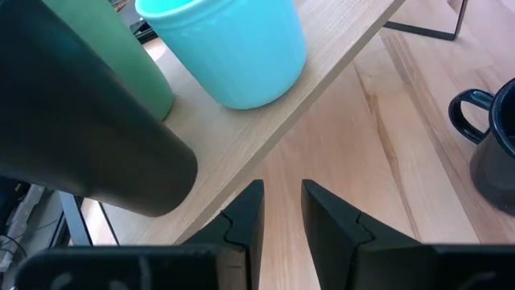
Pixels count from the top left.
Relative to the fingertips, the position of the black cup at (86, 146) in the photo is higher.
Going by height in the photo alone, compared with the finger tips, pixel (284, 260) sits lower.
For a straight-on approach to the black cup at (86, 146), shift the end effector 92 mm to the left and 14 mm up.
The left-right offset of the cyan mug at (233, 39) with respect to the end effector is 24 mm to the left.
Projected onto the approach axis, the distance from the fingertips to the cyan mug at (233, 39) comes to 50 mm.
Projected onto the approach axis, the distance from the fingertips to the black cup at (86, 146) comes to 18 mm.
